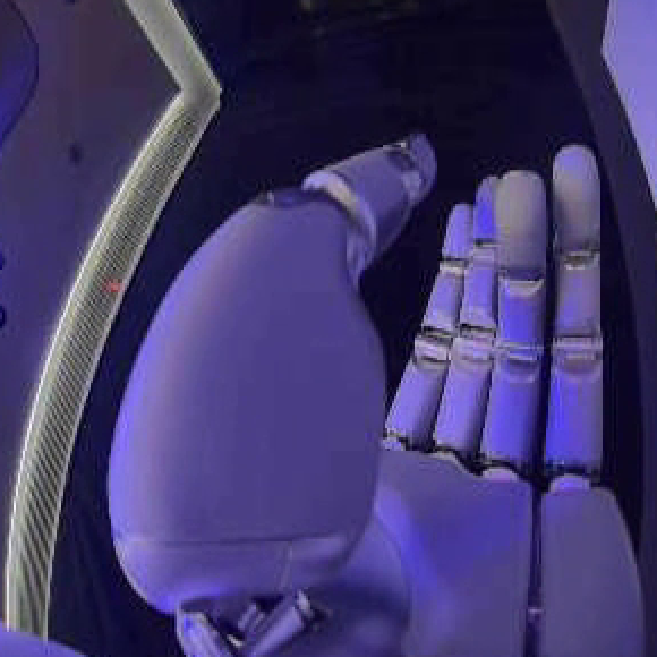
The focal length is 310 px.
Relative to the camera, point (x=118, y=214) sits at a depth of 1.3 m.
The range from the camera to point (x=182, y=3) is 1.2 m.
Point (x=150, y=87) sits 1.3 m from the camera.
